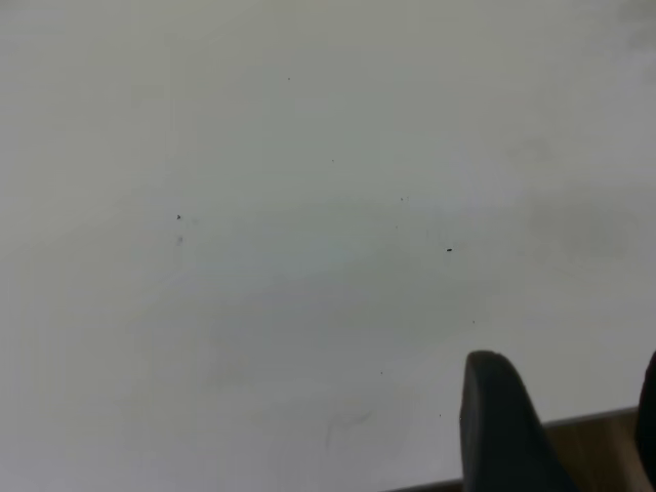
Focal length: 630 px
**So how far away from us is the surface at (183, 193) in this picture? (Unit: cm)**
Roughly 50.6 centimeters

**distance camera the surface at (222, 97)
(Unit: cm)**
Roughly 54.7 centimeters

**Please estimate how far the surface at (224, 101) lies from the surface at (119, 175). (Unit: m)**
Roughly 0.109 meters

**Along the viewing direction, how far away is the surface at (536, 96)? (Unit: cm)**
Roughly 53.0 centimeters

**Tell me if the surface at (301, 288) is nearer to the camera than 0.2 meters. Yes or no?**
No

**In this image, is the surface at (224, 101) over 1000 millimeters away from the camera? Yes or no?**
No

